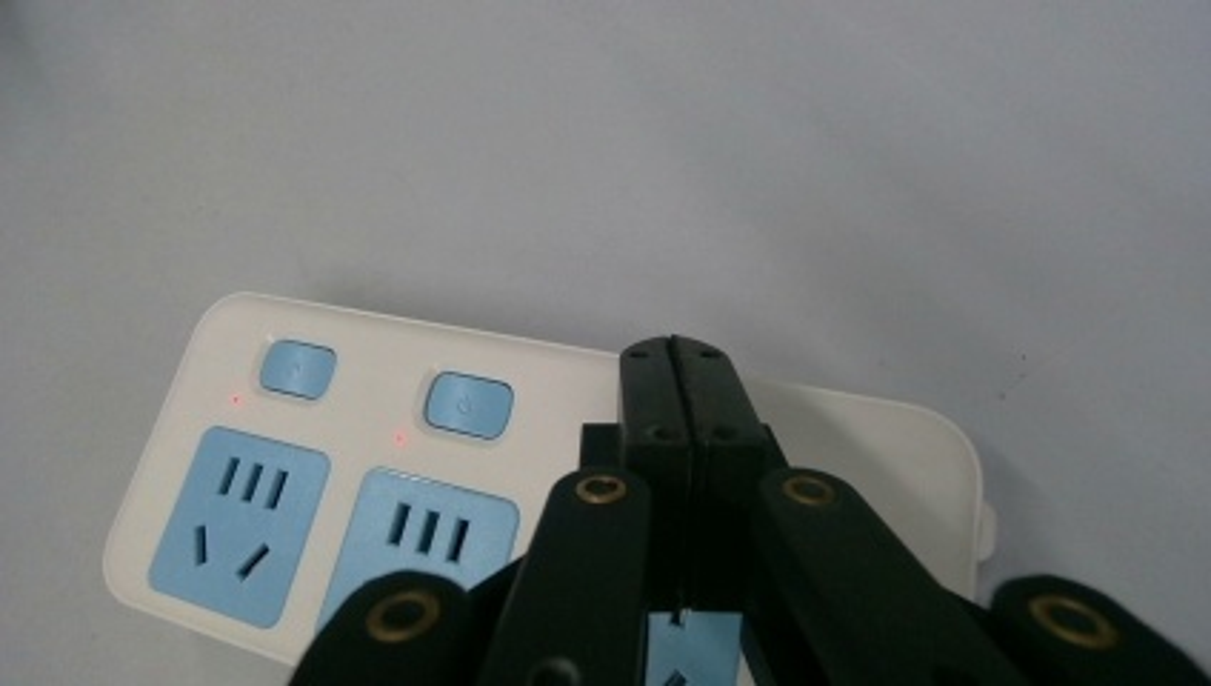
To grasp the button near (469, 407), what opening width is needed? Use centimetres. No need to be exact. 1
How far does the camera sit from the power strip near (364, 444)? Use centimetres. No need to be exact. 12
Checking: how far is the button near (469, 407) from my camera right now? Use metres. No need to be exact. 0.12
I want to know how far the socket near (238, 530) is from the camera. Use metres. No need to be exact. 0.12
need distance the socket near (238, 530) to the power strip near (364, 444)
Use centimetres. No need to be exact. 3
